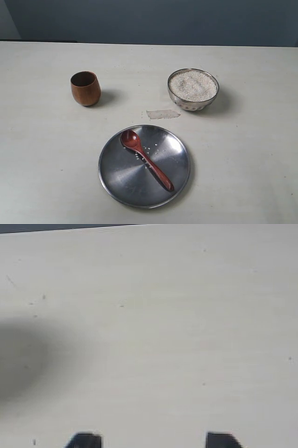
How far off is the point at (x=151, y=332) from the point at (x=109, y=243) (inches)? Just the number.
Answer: 8.2
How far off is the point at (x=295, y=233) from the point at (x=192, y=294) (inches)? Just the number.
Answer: 8.0
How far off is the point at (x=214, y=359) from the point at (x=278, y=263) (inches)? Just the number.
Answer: 7.9
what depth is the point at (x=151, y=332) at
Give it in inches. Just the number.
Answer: 18.5
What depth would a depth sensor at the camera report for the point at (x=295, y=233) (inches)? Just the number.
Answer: 25.3
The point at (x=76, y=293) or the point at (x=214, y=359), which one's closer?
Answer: point at (x=214, y=359)
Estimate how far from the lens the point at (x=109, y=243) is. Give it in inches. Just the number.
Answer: 25.1
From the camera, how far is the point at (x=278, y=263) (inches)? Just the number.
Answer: 22.7
